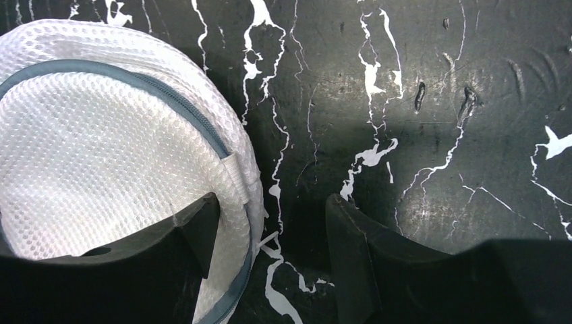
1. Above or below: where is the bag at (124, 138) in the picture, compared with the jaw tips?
above
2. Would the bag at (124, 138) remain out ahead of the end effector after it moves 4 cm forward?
nope
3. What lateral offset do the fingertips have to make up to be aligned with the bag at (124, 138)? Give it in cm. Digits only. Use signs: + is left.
7.1
